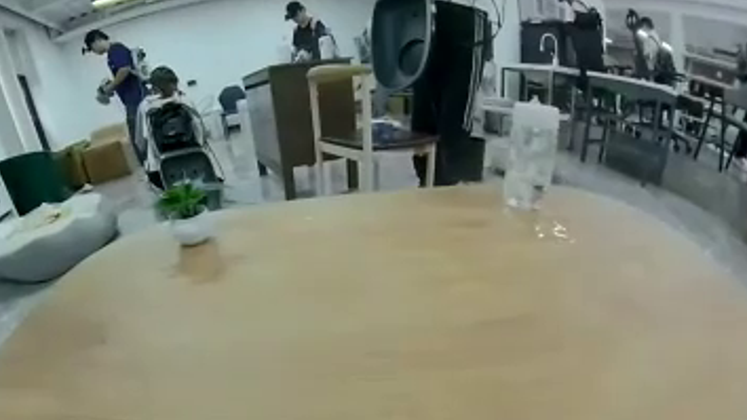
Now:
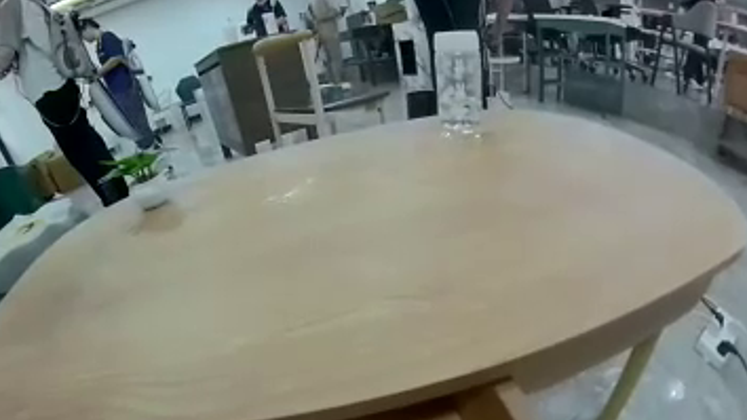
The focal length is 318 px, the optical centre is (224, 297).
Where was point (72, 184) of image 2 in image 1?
[104, 177]
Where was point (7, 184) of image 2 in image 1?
[39, 169]
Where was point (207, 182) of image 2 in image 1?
[250, 223]
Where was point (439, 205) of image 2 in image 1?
[497, 310]
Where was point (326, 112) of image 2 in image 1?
[373, 151]
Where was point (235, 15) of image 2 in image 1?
[287, 33]
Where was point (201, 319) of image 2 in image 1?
[239, 412]
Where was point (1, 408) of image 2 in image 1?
out of view
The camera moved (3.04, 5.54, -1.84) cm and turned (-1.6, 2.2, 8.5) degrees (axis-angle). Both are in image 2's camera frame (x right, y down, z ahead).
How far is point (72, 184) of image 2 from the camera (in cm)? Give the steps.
In image 1: (104, 177)
Lens distortion: too large to triangulate
Estimated depth ≈ 378.8 cm
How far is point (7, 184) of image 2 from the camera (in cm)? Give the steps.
In image 1: (39, 169)
Lens distortion: too large to triangulate
Estimated depth ≈ 257.4 cm
